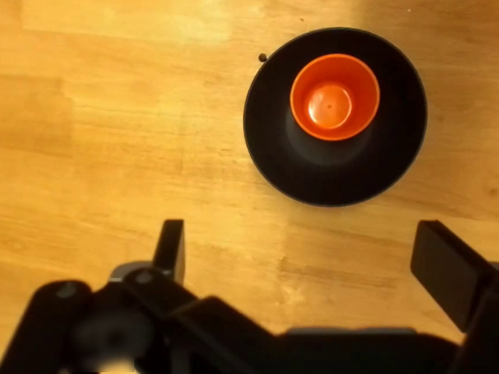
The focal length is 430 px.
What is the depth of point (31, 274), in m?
0.583
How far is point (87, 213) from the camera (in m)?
0.555
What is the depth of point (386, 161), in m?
0.439
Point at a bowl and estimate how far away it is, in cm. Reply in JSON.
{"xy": [337, 185], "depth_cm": 46.0}
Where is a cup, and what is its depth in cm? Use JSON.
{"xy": [335, 94], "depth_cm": 46.1}
